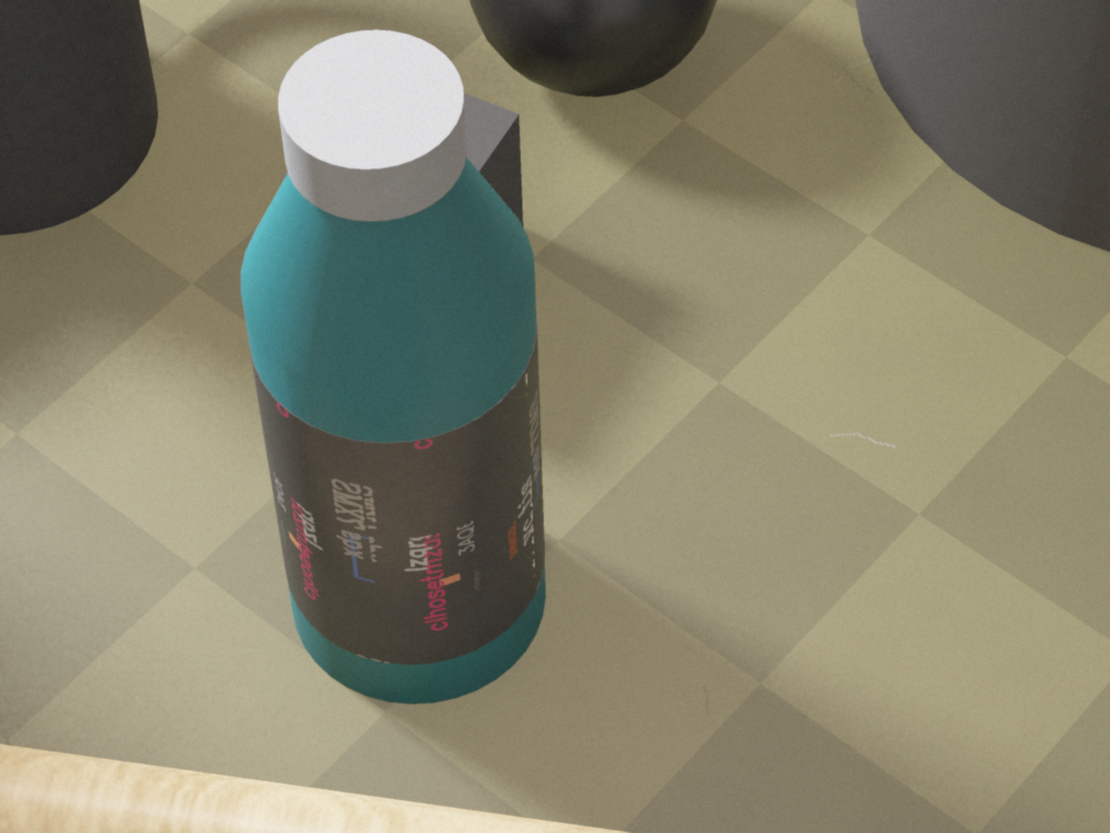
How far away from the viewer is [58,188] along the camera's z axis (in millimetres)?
659

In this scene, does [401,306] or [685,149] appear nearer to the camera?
[401,306]

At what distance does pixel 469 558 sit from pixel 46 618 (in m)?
0.10

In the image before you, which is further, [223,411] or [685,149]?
[685,149]

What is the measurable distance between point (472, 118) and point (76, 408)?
0.10 meters

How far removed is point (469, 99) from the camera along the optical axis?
63.7 cm

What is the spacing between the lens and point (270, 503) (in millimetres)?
623

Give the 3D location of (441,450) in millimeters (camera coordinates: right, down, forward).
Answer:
(-20, 6, 527)

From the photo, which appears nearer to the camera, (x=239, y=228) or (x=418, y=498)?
(x=418, y=498)

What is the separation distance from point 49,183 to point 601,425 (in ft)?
0.43

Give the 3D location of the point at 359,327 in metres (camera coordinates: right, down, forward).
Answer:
(-0.033, -0.015, 0.505)

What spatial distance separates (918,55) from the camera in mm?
660

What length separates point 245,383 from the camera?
2.103 ft

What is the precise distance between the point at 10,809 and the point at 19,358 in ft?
0.41

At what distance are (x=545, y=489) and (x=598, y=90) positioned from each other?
0.10 m

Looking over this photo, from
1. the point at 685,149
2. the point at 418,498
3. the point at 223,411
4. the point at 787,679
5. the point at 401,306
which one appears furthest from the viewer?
the point at 685,149

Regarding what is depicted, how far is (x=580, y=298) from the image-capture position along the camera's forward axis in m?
0.65

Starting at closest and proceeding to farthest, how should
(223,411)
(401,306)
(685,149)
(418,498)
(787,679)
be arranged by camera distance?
(401,306) → (418,498) → (787,679) → (223,411) → (685,149)

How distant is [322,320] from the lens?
1.661ft

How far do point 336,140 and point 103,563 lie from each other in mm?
161

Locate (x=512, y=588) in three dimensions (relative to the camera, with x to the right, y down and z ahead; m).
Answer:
(-0.008, 0.033, 0.577)

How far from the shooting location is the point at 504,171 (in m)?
0.64

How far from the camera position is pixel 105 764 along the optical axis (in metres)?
0.56
